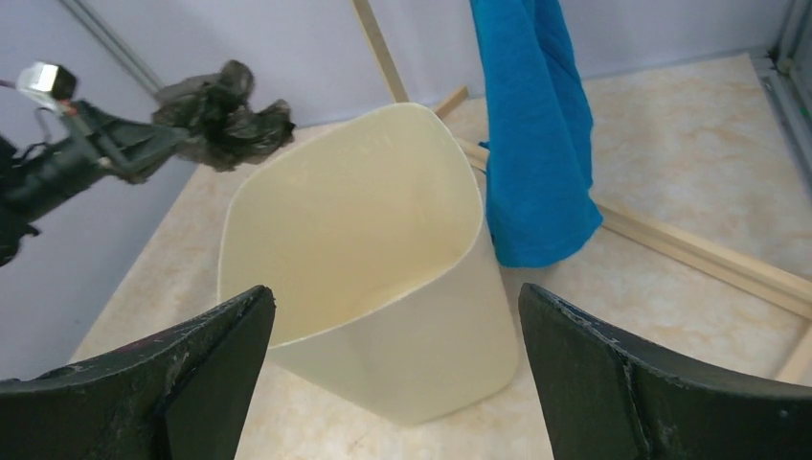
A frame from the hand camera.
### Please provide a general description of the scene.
An open, pale container with rounded corners stands on a light, mottled surface, with a blue cloth hanging beside it. A robotic gripper holds a crumpled dark item near the container's rim, and strips of light wood lie behind. Two dark gripper fingers appear in the foreground.

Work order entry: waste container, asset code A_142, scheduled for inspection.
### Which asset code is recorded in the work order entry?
A_142

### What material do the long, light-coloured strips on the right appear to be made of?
Wood

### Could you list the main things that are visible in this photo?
Container, cloth, wooden strips, crumpled dark item, robotic gripper, dark gripper fingers

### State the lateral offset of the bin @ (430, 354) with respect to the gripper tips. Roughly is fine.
22 millimeters to the right

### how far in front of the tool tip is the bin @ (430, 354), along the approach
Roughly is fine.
approximately 52 millimeters

